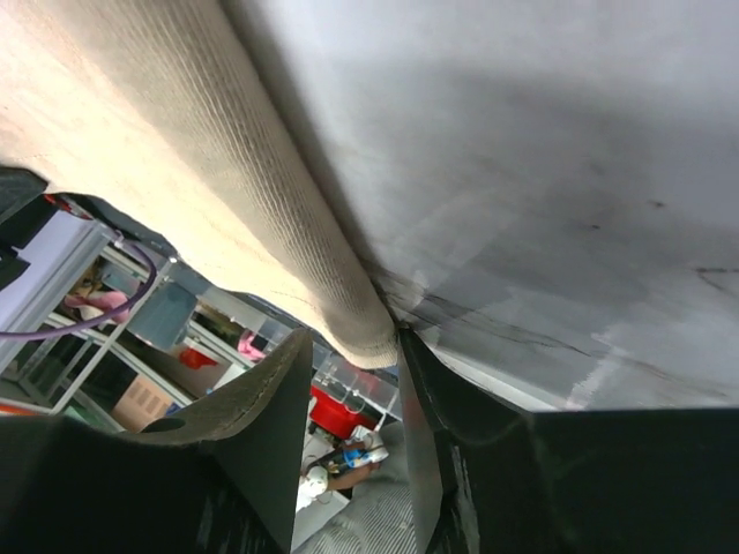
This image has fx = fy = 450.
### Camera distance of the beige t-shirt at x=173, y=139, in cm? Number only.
6.7

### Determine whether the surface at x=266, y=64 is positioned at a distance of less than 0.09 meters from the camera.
yes

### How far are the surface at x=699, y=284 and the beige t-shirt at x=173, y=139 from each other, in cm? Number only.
7.1

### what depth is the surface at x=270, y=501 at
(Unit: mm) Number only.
91

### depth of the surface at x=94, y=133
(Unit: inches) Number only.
4.8

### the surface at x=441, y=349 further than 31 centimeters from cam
no

